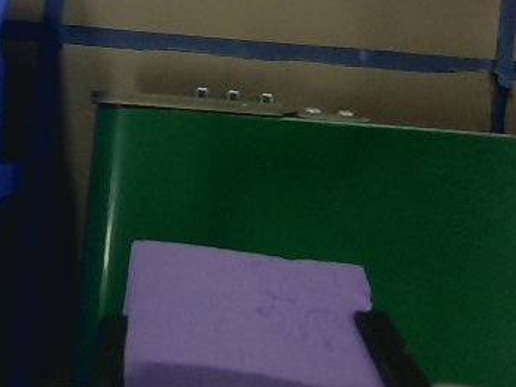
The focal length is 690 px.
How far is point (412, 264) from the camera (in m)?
0.291
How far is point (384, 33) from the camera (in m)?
0.366
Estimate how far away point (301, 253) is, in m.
0.288
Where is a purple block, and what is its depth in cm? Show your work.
Position in the image: (249, 366)
Opposite edges: (125, 352), (366, 352)
Span in pixels = 366 - 125 = 241 px
Physical span ~ 4.7 cm
Depth = focal length * physical span / span in pixels = 690 * 4.7 / 241 = 13.5 cm
